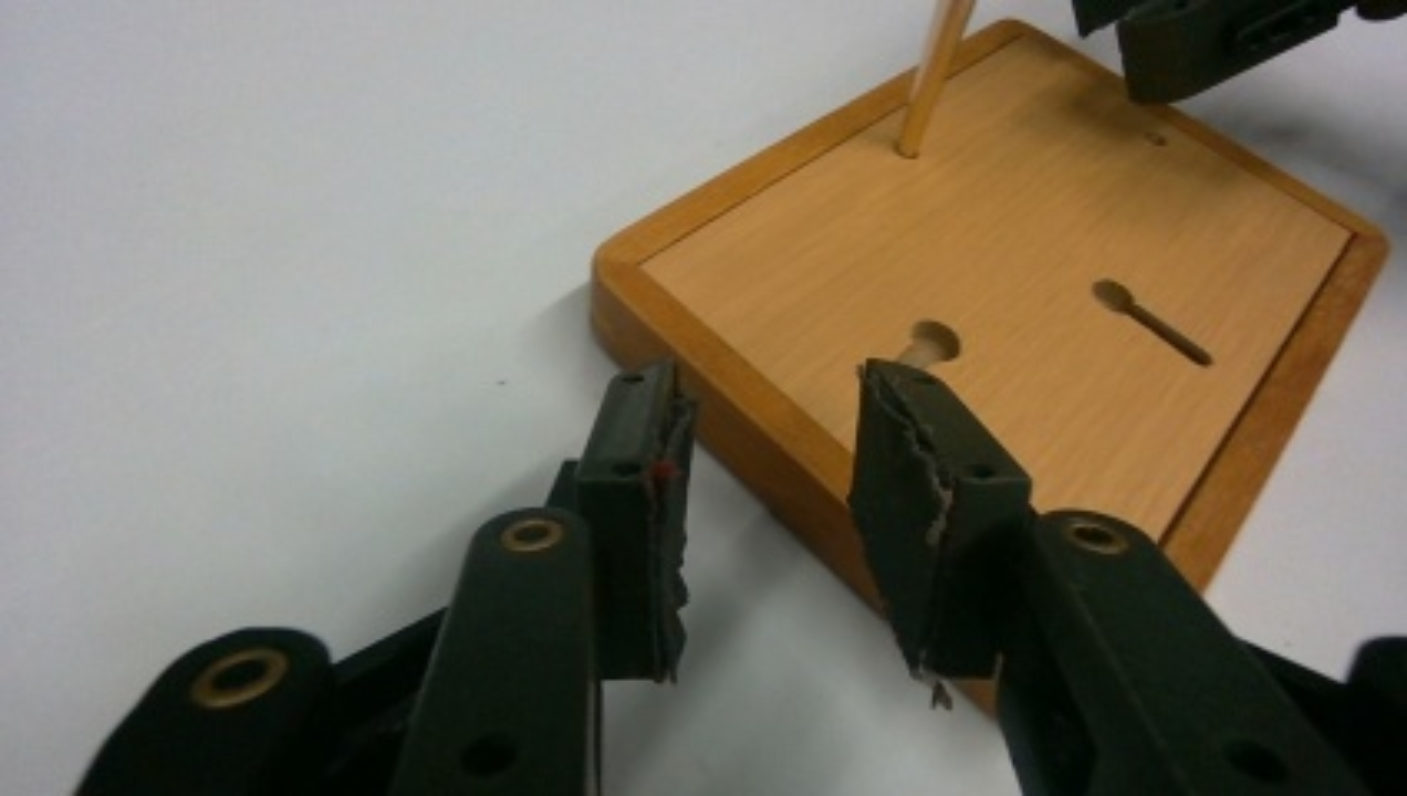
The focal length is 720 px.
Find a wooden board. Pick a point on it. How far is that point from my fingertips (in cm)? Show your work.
Where the fingertips would meet: at (769, 439), depth: about 11.2 cm
Wooden board: at (1060, 313), depth: about 14.8 cm
Ahead = object depth - fingertip depth = 14.8 - 11.2 = 3.6 cm
Right of the fingertips: about 6.4 cm
Down from the fingertips: about -2.4 cm
Straight-line distance = sqrt(ahead^2 + right^2 + down^2) = sqrt(3.6^2 + 6.4^2 + (-2.4)^2) = 7.7 cm
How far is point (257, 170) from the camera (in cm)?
16.6
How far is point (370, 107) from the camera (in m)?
0.183
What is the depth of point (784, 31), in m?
0.231
